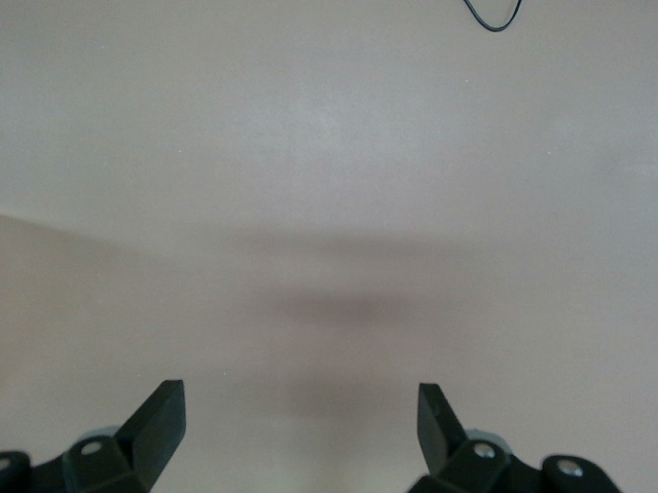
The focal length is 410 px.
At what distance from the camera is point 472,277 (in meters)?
0.583

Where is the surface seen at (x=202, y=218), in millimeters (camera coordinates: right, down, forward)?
(-184, -35, 563)

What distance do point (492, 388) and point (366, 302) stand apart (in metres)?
0.232

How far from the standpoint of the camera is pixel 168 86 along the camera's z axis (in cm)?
53.5

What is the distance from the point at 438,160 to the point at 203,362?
44.4 centimetres

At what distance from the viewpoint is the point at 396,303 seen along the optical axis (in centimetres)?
59.1

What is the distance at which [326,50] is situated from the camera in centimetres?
52.8

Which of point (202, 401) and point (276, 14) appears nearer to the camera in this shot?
point (276, 14)

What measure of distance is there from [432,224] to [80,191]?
0.482 m

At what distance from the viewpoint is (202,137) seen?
0.545m

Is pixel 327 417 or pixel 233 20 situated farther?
pixel 327 417

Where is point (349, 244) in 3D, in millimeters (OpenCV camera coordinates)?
(19, 2, 574)

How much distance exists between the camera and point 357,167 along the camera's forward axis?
55.3cm

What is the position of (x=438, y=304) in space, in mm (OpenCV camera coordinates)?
(149, 89, 591)

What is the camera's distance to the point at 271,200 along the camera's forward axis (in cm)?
56.0

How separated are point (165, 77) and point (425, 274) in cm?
43.9

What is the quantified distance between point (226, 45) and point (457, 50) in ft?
0.974

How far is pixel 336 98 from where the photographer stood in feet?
1.765

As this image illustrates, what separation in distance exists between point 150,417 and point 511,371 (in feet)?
1.969

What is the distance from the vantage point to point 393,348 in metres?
0.604

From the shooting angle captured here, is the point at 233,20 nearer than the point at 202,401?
Yes
